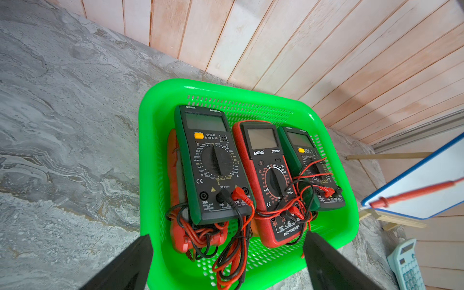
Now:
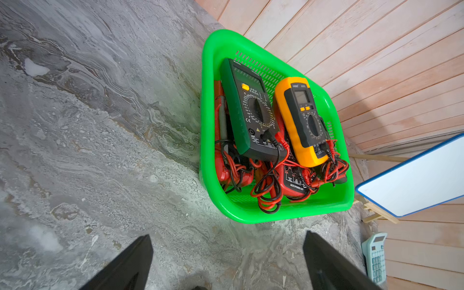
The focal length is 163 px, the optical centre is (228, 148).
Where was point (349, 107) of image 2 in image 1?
[341, 106]
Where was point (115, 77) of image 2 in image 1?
[60, 158]
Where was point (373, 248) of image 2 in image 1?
[402, 261]
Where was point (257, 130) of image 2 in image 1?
[212, 189]
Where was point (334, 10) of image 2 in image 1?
[294, 20]
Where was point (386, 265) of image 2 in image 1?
[423, 274]
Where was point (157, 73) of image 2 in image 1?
[109, 137]
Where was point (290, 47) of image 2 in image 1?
[259, 64]
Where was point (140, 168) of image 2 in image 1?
[94, 254]
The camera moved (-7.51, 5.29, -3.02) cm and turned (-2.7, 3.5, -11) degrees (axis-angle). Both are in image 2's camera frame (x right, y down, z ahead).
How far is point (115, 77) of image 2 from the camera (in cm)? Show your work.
Same point in image 1: (60, 158)
Lens distortion: small, but non-square pixels can throw off triangulation
Depth by eye ≈ 23.4 cm
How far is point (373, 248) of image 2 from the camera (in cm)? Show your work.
Same point in image 1: (402, 261)
Lens distortion: small, but non-square pixels can throw off triangulation
Depth by eye ≈ 50.8 cm
